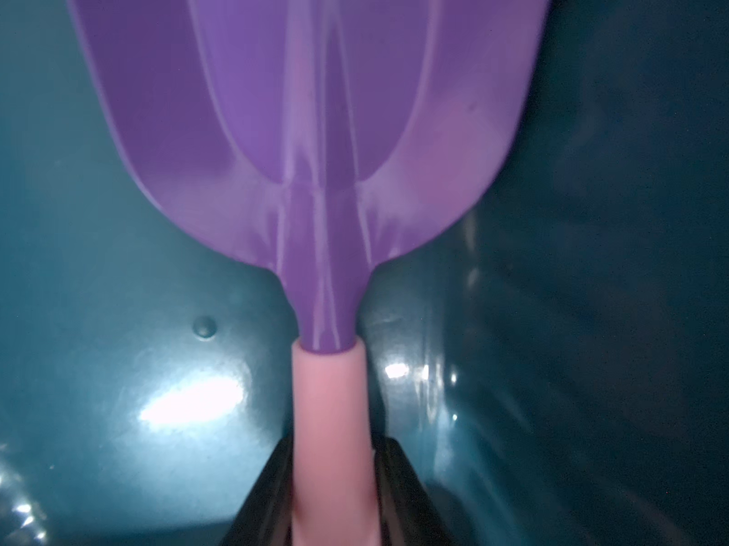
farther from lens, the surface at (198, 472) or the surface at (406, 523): surface at (198, 472)
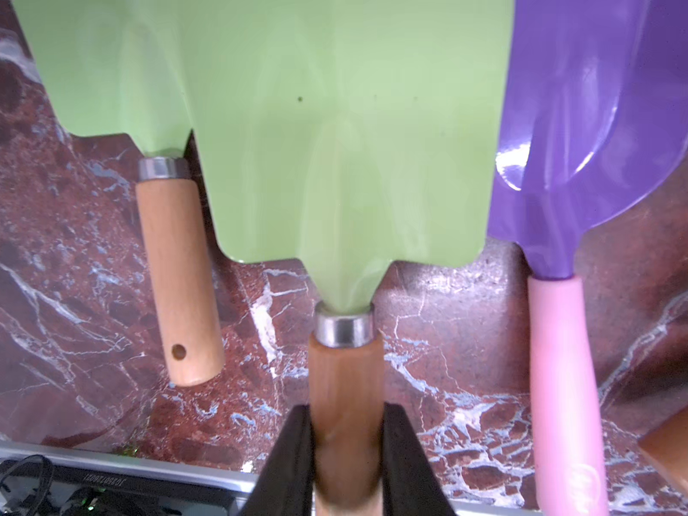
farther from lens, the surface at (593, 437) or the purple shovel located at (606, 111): surface at (593, 437)
